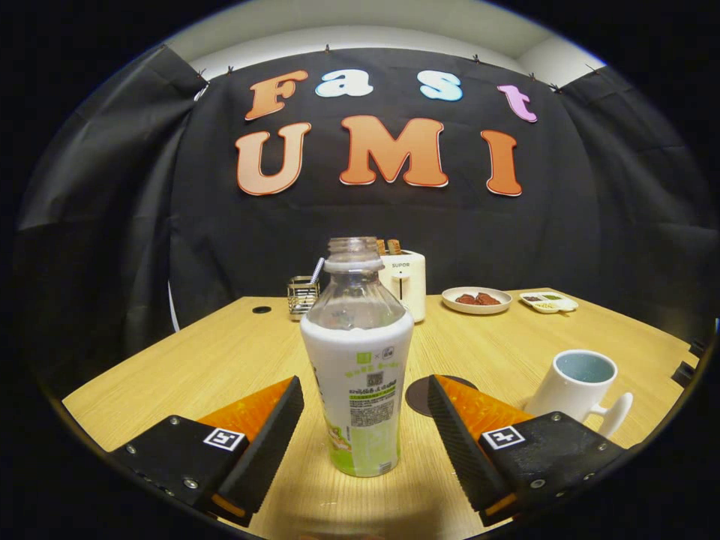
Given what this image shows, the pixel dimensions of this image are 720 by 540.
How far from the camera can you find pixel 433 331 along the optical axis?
0.444 meters

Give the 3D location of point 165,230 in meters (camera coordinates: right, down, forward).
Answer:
(-0.724, -0.177, 0.690)

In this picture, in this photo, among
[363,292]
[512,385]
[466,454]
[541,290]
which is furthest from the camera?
[541,290]

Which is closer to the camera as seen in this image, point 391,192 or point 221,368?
point 221,368

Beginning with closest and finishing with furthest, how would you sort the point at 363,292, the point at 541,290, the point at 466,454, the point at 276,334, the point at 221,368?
the point at 466,454, the point at 363,292, the point at 221,368, the point at 276,334, the point at 541,290

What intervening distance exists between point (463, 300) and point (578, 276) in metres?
0.715

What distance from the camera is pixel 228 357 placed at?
0.347 meters

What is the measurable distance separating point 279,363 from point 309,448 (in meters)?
0.185

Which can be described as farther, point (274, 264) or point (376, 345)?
point (274, 264)

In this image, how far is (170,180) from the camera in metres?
0.685

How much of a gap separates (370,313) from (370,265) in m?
0.027

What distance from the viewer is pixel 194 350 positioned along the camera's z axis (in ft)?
1.173

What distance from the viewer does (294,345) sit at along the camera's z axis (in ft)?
1.324

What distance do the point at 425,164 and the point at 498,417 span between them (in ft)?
2.626

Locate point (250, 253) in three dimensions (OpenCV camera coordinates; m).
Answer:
(-0.364, -0.064, 0.757)

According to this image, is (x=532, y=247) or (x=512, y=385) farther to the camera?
(x=532, y=247)

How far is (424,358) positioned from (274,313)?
0.382 metres

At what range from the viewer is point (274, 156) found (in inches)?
27.91

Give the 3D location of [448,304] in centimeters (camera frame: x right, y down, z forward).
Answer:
(21.9, 9.8, 57.7)

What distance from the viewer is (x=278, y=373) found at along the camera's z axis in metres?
0.308

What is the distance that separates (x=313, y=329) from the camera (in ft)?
0.363

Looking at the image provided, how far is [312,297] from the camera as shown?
558 millimetres

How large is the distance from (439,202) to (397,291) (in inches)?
16.65
